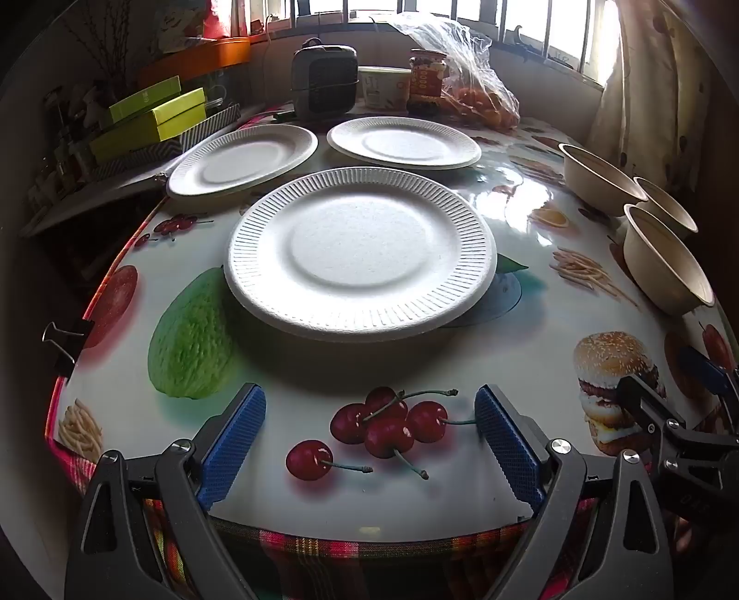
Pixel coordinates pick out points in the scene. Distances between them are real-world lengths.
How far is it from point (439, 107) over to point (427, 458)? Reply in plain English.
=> About 557 millimetres.
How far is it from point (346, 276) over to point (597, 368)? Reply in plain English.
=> About 160 millimetres.
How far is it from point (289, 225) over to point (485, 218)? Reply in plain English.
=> About 151 millimetres.
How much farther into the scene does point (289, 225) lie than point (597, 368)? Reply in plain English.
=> It's 70 millimetres deeper.
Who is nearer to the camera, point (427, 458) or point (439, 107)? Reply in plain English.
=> Point (427, 458), I think.
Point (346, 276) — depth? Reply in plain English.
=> The camera is 162 millimetres from point (346, 276).
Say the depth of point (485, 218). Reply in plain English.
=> It's about 204 millimetres away.
